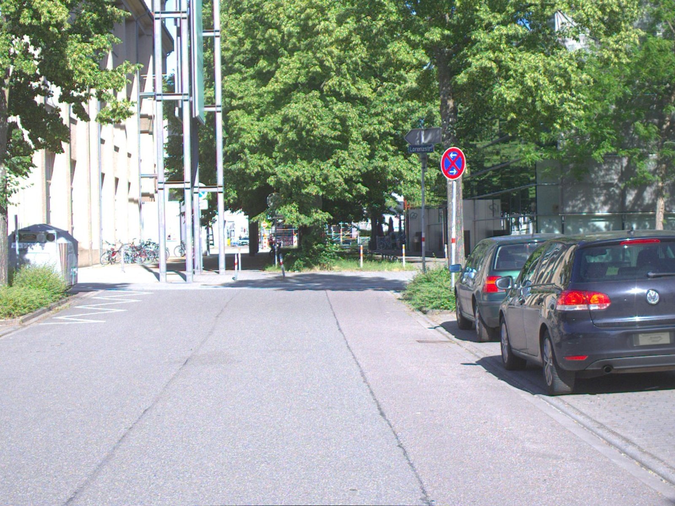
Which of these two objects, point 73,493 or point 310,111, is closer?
point 73,493

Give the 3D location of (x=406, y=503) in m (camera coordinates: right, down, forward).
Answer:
(0.40, 1.43, 8.35)

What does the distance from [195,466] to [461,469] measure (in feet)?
5.72

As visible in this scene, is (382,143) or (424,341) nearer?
(424,341)

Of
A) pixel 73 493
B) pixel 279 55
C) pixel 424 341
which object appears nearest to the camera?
pixel 73 493

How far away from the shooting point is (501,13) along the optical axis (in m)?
27.3

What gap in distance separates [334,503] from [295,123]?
4194 cm

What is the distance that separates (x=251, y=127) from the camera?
5008 cm

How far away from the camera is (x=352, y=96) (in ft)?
167

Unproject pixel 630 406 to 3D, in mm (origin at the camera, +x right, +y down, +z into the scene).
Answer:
(2529, 1318, 12532)

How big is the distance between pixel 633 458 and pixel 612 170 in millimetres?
43036

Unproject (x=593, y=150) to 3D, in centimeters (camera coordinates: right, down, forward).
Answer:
(868, -344, 4918)

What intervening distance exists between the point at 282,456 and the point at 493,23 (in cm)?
1863

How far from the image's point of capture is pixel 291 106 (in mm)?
50297

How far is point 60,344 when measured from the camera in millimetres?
21203

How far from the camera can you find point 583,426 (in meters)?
11.8

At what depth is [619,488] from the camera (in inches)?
347

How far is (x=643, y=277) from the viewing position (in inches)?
508

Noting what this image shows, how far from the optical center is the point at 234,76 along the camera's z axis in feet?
171

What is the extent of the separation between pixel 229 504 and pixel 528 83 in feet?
64.0

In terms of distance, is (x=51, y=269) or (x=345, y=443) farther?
(x=51, y=269)

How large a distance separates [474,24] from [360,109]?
1987 cm

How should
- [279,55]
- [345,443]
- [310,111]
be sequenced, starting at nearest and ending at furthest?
[345,443]
[310,111]
[279,55]
